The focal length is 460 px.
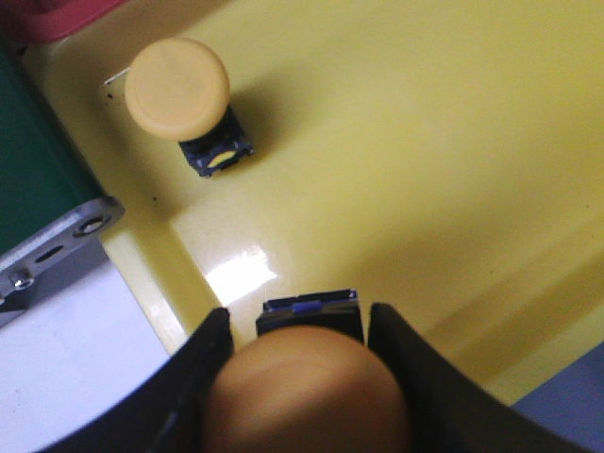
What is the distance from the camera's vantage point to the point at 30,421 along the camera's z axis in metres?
0.236

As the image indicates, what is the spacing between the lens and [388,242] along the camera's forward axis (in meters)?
0.244

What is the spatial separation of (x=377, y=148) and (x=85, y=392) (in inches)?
7.70

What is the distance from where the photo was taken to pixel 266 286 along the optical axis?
243mm

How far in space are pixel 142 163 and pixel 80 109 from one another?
1.54 inches

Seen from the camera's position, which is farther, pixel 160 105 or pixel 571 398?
pixel 571 398

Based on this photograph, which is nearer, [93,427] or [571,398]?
[93,427]

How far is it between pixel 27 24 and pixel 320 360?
0.743ft

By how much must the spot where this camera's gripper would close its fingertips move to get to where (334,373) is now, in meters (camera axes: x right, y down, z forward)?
(0.003, -0.004, -0.035)

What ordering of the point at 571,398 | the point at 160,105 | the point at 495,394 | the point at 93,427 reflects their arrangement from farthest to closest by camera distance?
the point at 571,398 > the point at 495,394 > the point at 160,105 > the point at 93,427

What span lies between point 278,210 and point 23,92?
125 millimetres

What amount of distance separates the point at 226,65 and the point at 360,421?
217 mm

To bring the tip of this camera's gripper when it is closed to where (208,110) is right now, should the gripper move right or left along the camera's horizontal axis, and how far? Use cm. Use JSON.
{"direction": "left", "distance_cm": 3.7}

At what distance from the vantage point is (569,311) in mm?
218

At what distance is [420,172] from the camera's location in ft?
0.811

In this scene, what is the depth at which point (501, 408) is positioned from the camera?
0.071m

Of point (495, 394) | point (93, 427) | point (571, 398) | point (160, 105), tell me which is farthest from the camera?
point (571, 398)

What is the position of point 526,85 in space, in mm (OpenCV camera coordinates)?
(121, -70, 251)

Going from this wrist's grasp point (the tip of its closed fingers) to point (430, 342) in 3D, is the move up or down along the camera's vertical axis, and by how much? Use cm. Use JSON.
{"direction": "down", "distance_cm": 3.3}

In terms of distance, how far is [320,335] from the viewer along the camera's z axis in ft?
0.289

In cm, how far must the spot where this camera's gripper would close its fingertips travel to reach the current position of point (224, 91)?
10.4

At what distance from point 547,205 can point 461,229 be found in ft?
0.152

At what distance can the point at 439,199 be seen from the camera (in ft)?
0.806

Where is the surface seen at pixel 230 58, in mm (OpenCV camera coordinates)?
(-37, -86, 255)

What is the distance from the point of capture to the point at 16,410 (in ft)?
0.776

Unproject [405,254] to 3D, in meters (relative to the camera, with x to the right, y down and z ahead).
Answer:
(0.056, 0.020, 0.243)

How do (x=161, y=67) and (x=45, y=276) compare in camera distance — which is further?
(x=45, y=276)
